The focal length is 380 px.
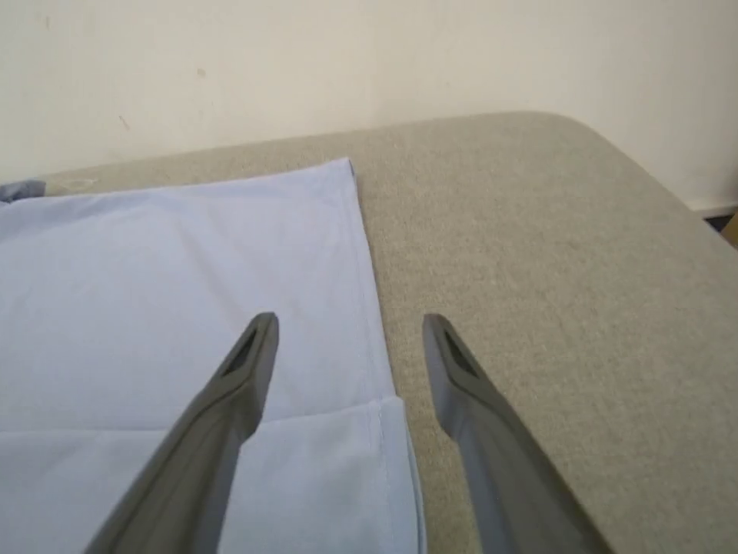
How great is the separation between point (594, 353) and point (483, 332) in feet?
0.194

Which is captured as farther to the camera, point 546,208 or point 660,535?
point 546,208

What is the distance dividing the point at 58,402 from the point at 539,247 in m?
0.306

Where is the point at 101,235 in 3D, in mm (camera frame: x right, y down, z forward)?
(-212, -33, 289)

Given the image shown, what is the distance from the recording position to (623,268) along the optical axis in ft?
0.822

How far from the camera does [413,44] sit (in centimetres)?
47.3

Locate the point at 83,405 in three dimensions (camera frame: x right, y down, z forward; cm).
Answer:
(-15.3, 6.9, 19.4)

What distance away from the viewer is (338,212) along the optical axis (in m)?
0.292

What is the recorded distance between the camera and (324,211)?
0.965 feet

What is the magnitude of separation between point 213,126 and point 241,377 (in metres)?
0.526

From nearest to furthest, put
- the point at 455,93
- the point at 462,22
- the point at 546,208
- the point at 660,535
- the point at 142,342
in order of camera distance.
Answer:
the point at 660,535 → the point at 142,342 → the point at 546,208 → the point at 462,22 → the point at 455,93

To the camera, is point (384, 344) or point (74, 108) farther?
point (74, 108)

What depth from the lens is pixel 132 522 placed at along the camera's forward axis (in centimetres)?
5.2

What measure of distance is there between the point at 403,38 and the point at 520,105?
0.198 m

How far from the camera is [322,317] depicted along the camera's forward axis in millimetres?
224

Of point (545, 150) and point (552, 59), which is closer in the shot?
point (545, 150)

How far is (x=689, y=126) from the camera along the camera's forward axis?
607mm

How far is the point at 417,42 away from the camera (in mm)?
472

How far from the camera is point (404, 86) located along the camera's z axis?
51.0 centimetres

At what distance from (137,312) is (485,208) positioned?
0.835ft

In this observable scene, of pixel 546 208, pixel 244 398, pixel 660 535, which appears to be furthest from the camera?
pixel 546 208

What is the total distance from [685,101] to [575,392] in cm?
62.5

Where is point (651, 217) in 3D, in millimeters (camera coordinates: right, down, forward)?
(214, -45, 292)
